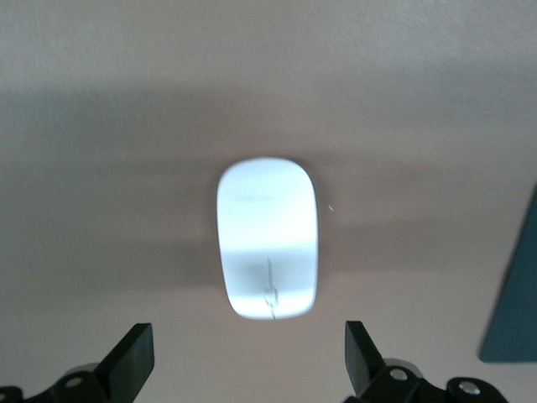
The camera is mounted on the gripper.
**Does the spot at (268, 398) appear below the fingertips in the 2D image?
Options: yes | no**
yes

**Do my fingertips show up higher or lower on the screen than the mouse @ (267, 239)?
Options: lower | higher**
lower

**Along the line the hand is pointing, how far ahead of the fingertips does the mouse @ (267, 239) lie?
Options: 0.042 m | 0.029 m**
0.042 m

